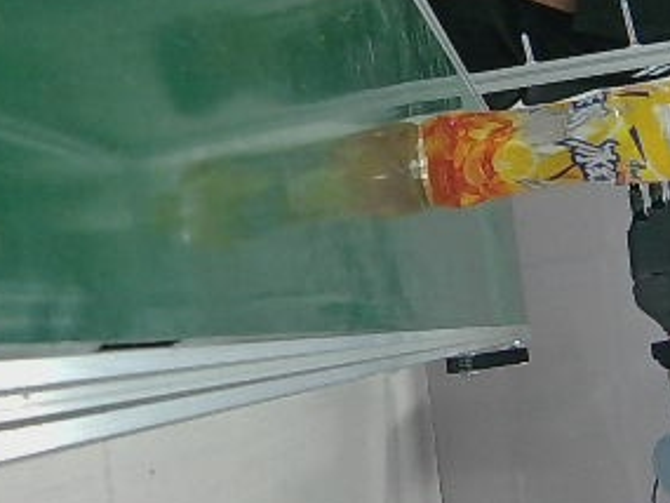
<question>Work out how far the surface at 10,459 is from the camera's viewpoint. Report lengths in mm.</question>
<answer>203 millimeters.</answer>
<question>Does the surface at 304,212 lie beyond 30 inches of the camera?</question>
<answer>no</answer>
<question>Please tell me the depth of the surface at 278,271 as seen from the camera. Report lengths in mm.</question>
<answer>The camera is 370 millimeters from the surface at 278,271.</answer>
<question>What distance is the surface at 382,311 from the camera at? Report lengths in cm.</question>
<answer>I'd say 56.4 centimeters.</answer>
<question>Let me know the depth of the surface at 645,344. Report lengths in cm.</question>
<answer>Around 170.7 centimeters.</answer>
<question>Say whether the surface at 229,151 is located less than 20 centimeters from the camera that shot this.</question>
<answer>no</answer>
